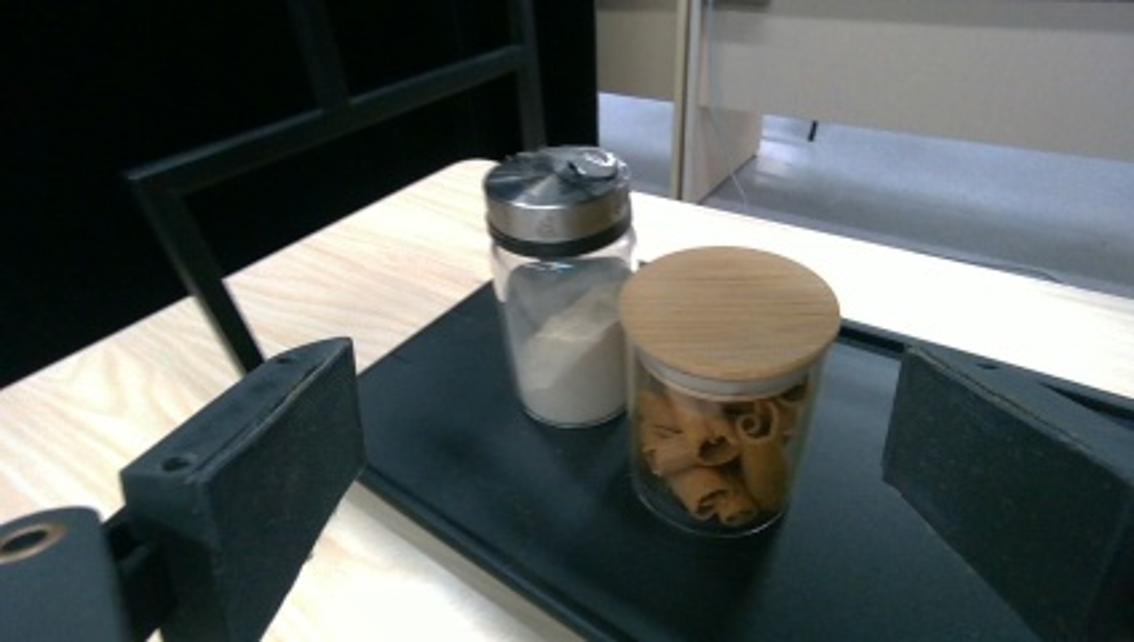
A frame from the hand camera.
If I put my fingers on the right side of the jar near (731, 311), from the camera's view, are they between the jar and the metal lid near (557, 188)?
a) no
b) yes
a
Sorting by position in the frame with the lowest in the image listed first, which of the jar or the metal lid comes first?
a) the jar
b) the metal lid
a
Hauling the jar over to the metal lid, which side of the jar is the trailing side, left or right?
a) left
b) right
b
